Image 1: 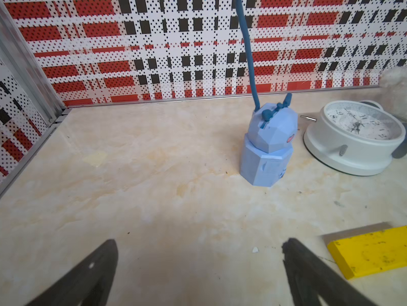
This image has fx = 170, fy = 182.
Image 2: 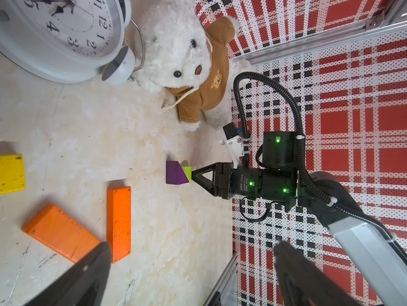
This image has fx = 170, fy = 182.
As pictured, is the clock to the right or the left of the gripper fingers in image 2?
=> left
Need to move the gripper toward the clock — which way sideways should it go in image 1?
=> right
